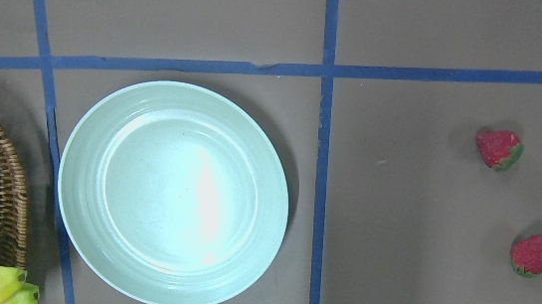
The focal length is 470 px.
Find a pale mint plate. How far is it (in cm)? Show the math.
Position in the image: (173, 188)
Opposite edges: (67, 142), (279, 248)
Size in pixels = sqrt((279 - 67)**2 + (248 - 142)**2) = 237 px
True size ~ 19.5 cm
Distance from the camera = focal length * true size / size in pixels = 470 * 19.5 / 237 = 38.7 cm
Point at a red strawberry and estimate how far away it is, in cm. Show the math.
Position in the image: (500, 147)
Opposite edges: (499, 130), (499, 170)
Size in pixels = 170 - 130 = 40 px
True size ~ 3.2 cm
Distance from the camera = focal length * true size / size in pixels = 470 * 3.2 / 40 = 37.6 cm
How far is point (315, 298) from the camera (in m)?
0.438
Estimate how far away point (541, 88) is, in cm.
37.6
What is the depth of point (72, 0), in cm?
37.6
